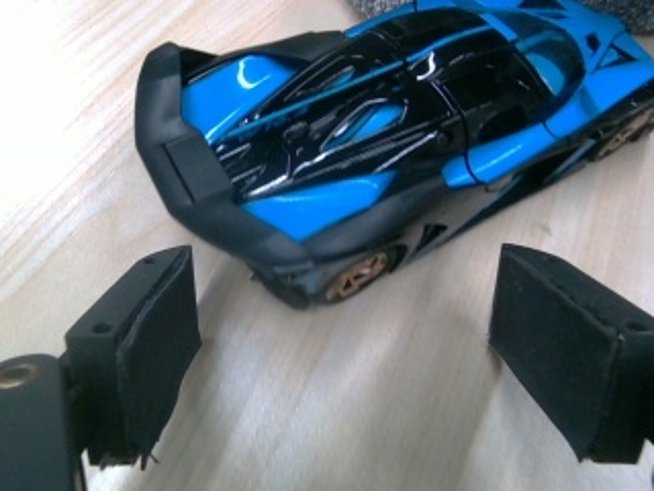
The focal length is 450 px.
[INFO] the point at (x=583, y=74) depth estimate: 0.122 m
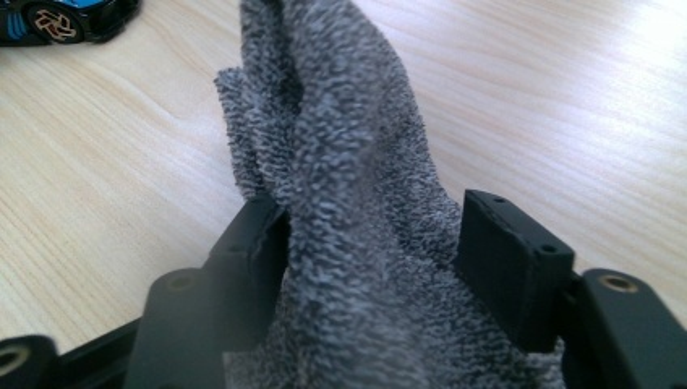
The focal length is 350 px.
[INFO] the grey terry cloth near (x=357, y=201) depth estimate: 0.079 m
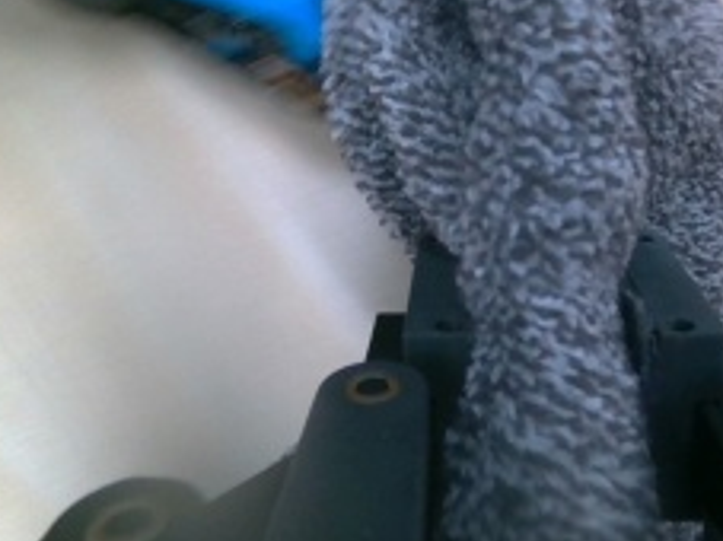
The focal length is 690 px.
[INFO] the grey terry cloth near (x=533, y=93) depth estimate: 0.075 m
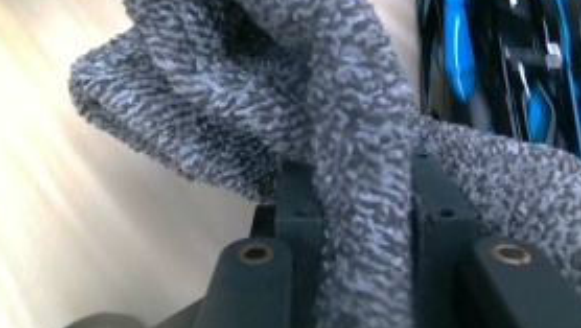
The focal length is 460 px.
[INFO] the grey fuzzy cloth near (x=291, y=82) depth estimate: 0.092 m
